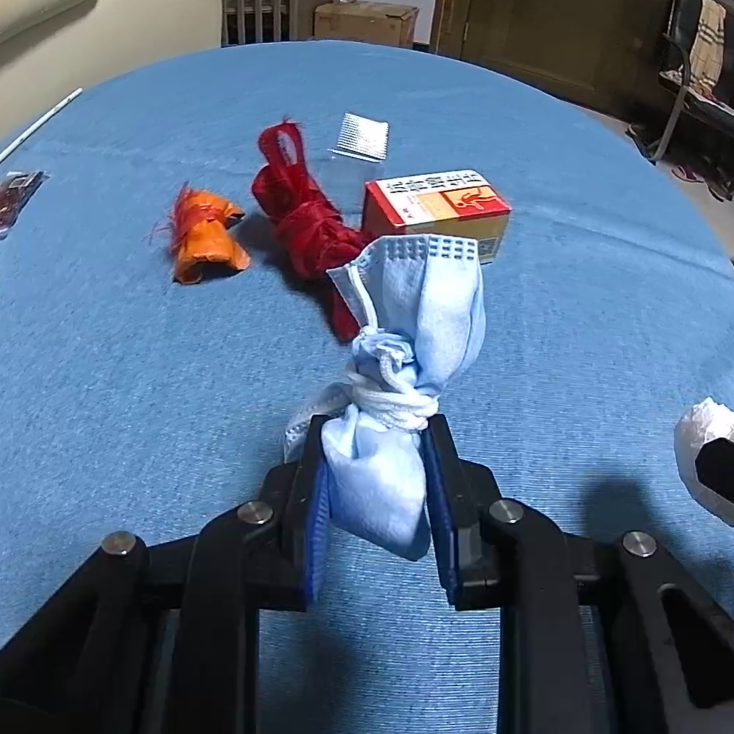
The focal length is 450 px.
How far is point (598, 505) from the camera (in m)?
0.18
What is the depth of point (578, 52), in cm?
203.0
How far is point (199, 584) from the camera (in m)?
0.06
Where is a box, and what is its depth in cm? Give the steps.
Position in the image: (455, 201)
Opposite edges: (365, 189), (506, 223)
Apparent span = sqrt((506 - 365)^2 + (223 - 189)^2) = 145 px
Physical span: about 9.0 cm
Distance from the camera = focal length * physical span / apparent span = 450 * 9.0 / 145 = 27.9 cm
